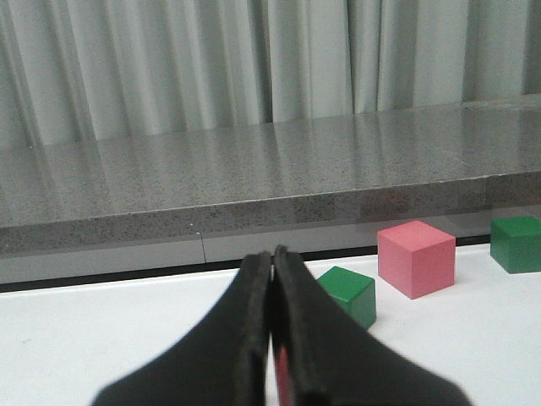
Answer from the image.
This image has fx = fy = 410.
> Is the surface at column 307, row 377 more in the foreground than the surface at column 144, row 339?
Yes
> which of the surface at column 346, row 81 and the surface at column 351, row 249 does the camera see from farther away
The surface at column 346, row 81
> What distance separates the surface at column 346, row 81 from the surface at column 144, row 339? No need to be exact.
About 877 mm
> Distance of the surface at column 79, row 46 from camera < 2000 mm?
Yes
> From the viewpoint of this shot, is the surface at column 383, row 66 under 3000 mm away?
Yes
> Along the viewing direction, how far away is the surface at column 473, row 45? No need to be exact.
About 1150 mm
